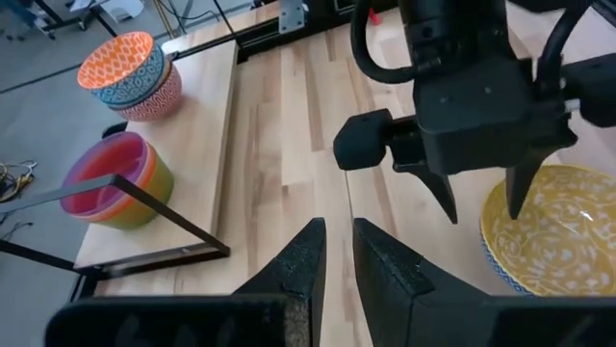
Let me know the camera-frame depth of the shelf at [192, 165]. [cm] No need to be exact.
I'd estimate 42 cm.
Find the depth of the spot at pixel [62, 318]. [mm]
36 mm from the camera.
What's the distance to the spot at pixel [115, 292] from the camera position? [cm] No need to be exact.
41 cm.
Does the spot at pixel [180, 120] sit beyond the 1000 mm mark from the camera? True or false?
False
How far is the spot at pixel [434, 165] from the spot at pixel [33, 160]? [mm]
3164 mm or so.
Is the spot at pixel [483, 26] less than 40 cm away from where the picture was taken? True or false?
True
